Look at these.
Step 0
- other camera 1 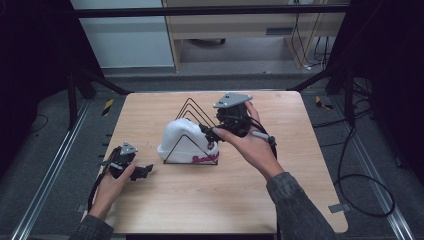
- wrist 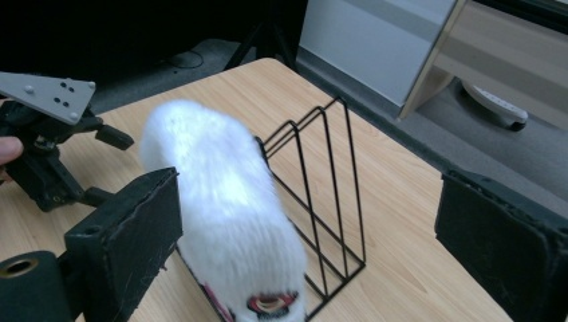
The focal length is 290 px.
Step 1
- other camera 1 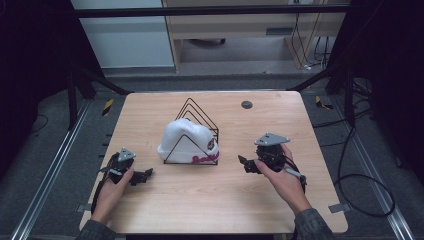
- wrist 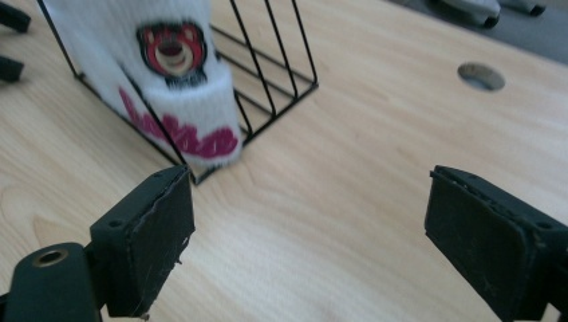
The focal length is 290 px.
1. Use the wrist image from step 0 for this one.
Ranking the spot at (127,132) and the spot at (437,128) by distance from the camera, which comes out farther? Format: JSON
{"answer": "spot at (437,128)"}
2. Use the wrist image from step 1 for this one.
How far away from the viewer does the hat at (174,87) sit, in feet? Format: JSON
{"answer_ft": 0.6}
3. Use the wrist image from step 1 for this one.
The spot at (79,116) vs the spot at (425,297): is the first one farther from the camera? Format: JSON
{"answer": true}
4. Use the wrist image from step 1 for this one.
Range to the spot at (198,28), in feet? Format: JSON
{"answer_ft": 0.5}
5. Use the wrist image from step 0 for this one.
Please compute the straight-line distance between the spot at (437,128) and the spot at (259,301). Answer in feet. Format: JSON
{"answer_ft": 5.1}
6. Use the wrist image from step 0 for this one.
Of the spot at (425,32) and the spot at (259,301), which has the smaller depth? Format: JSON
{"answer": "spot at (259,301)"}
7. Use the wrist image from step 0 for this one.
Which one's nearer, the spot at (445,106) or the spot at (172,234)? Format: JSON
{"answer": "spot at (172,234)"}
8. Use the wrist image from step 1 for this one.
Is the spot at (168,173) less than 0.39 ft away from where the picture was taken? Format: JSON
{"answer": true}
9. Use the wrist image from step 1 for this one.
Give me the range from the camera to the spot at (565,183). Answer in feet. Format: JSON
{"answer_ft": 0.8}
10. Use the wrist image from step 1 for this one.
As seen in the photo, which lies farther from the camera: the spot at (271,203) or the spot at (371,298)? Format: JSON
{"answer": "spot at (271,203)"}
